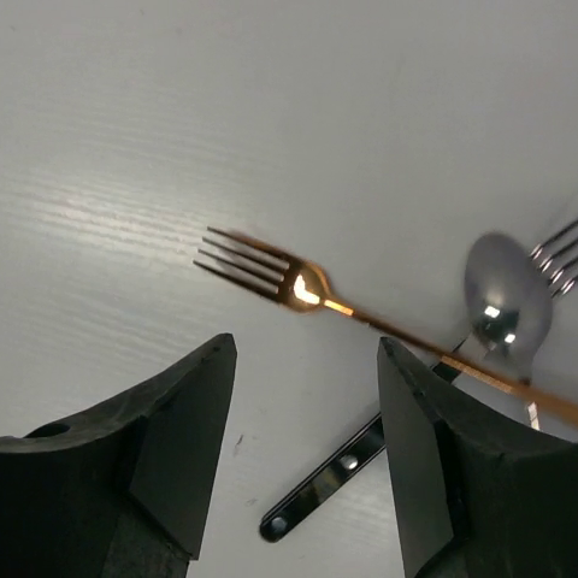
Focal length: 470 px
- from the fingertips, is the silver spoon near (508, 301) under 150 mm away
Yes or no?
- Yes.
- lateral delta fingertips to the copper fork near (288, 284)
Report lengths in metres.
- Just about 0.010 m to the left.
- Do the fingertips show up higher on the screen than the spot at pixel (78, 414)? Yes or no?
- Yes.
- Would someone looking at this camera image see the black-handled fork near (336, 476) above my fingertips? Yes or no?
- No.
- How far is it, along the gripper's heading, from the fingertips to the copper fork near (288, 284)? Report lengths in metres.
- About 0.059 m along the axis.
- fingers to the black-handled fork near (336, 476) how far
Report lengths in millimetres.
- 97 mm in a straight line.
